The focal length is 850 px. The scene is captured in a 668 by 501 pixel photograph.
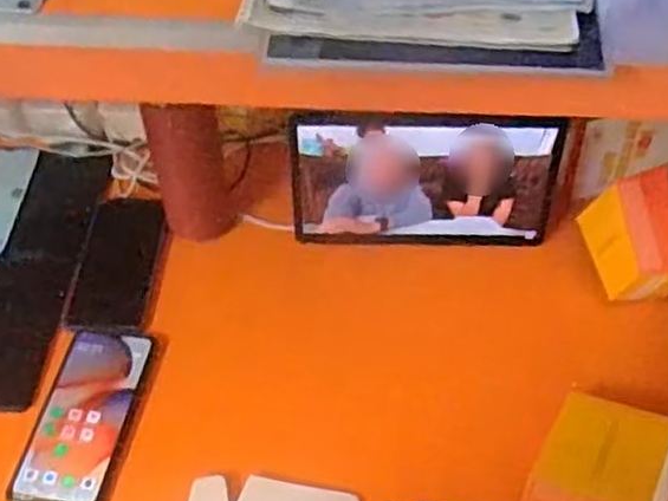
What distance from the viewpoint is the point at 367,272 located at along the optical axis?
885 mm

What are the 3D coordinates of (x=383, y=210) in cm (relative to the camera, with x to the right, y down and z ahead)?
(4.8, -3.8, 81.5)

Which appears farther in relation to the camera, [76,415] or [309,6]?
[76,415]

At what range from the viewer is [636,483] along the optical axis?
0.63 meters

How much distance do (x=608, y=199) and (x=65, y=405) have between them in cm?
50.8

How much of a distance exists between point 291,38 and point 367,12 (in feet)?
0.17

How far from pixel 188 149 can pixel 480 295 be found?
0.33 m

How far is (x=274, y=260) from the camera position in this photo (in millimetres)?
865

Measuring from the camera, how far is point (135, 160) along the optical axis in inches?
35.66

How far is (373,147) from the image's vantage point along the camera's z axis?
76.4 cm

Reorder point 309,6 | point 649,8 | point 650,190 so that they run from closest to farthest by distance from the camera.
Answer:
point 649,8, point 309,6, point 650,190

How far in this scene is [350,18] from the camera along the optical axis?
53.4 cm

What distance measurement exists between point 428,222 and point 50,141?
421 mm

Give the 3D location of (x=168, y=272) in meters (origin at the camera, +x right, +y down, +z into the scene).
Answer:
(-0.161, 0.021, 0.839)

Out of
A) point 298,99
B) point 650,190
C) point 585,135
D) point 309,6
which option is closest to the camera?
point 309,6

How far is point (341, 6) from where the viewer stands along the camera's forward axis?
533 mm

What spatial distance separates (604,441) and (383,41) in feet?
1.16

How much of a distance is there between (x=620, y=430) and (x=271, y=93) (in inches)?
14.63

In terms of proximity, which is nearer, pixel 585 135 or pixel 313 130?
pixel 313 130

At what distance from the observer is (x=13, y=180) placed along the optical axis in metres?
0.91

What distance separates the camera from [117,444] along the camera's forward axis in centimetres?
71.8

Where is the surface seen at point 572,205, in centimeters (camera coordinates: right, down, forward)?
(24.6, -4.7, 87.0)

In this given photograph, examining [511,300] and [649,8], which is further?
[511,300]
